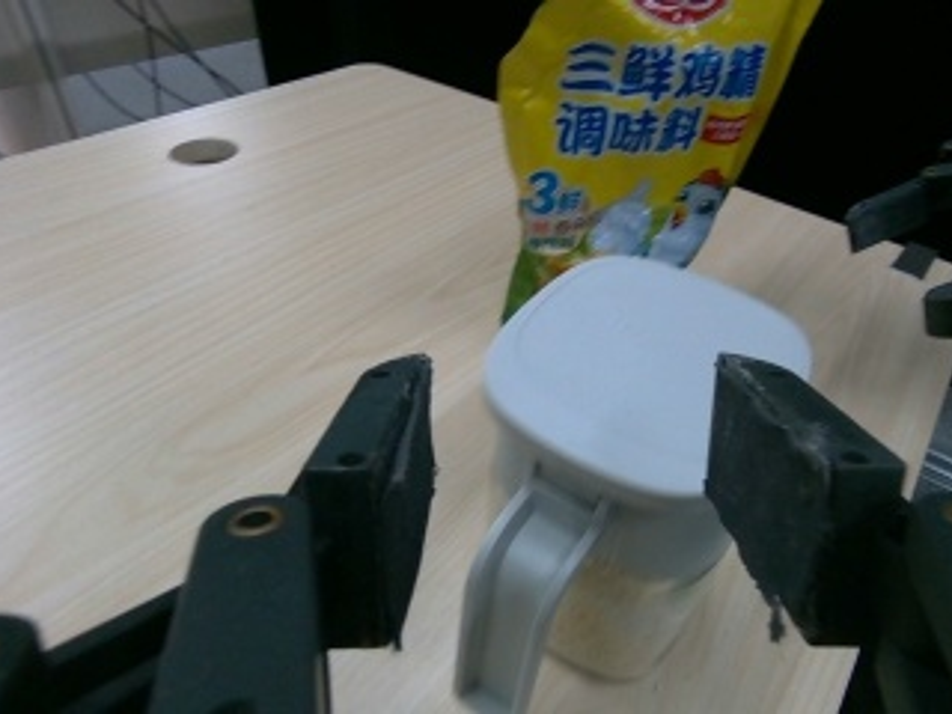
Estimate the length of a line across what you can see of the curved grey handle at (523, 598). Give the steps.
Real size ~ 2.1 cm
Opposite edges: (471, 576), (553, 611)
Size in pixels = sqrt((553 - 471)**2 + (611 - 576)**2) = 89 px
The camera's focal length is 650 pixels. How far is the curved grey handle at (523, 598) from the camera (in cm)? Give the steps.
Depth = focal length * real size / size in pixels = 650 * 2.1 / 89 = 15.3 cm
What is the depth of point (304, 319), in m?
0.351
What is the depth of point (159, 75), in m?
1.410
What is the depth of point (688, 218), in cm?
31.3
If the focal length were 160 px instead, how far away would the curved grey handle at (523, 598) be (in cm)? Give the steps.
Depth = focal length * real size / size in pixels = 160 * 2.1 / 89 = 3.8 cm
